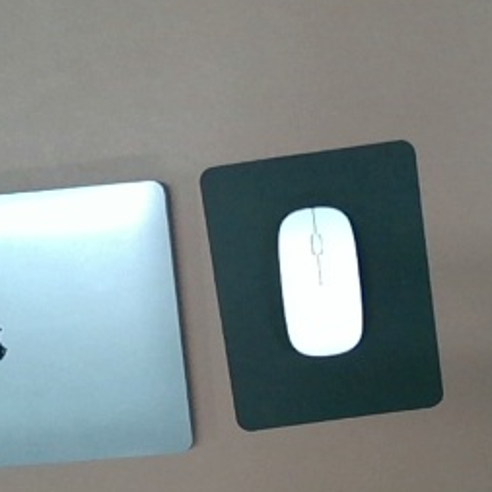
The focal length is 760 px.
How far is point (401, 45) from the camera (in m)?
0.559
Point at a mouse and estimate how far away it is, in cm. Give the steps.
Pixel: (319, 277)
Edges: (313, 206), (327, 355)
Size in pixels = √((327 − 313)² + (355 − 206)²) = 150 px
Actual size ≈ 11.3 cm
Depth = focal length × actual size / size in pixels = 760 × 11.3 / 150 = 57.3 cm
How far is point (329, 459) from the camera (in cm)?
60.3
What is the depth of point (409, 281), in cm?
58.3
